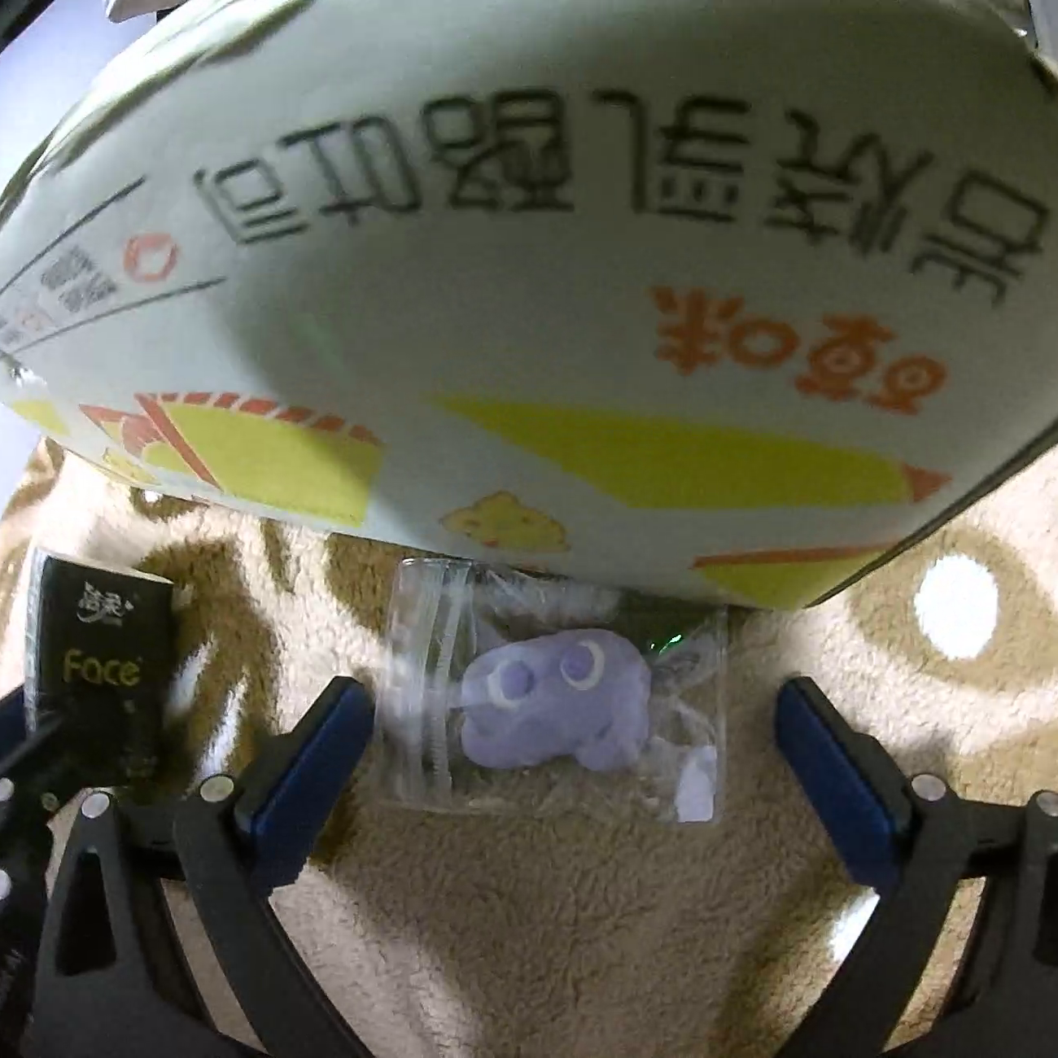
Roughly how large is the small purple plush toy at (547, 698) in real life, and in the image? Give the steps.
Physical size ≈ 4.0 cm
Edges: (461, 696), (647, 701)
Size in pixels = sqrt((647 - 461)^2 + (701 - 696)^2) = 186 px
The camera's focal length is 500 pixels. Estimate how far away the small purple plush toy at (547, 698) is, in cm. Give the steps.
Depth = focal length * physical size / size in pixels = 500 * 4.0 / 186 = 10.8 cm
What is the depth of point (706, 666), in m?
0.10
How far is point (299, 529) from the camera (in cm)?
12.0
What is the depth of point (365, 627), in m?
0.11
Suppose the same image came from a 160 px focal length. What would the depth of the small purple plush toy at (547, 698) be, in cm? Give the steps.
Depth = focal length * physical size / size in pixels = 160 * 4.0 / 186 = 3.4 cm
